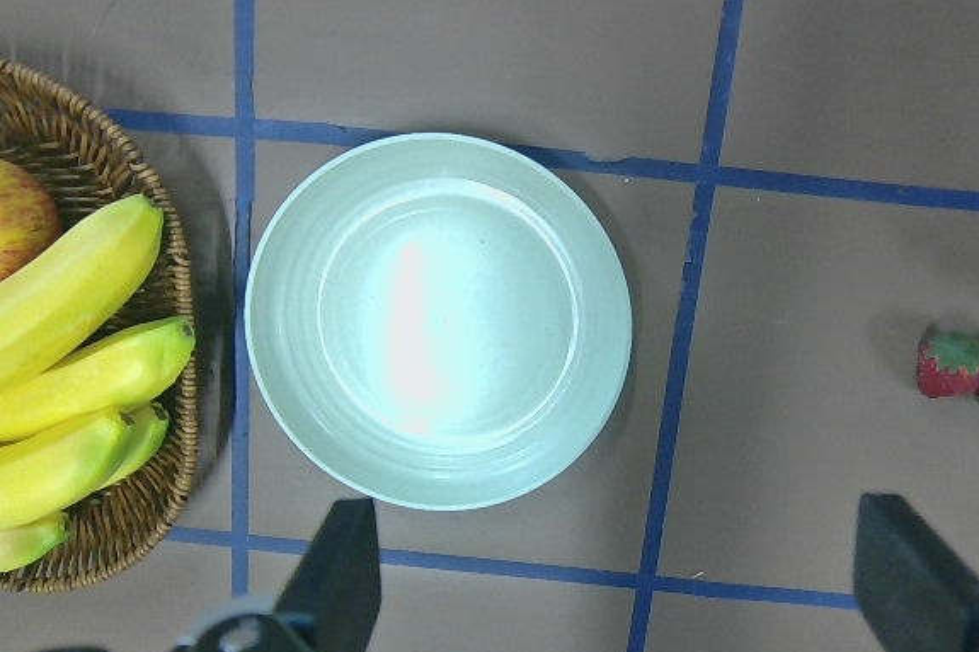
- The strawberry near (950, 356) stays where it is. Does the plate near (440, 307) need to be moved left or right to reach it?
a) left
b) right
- b
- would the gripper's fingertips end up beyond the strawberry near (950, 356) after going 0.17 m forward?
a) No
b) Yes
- a
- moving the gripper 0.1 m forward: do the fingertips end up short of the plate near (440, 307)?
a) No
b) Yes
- b
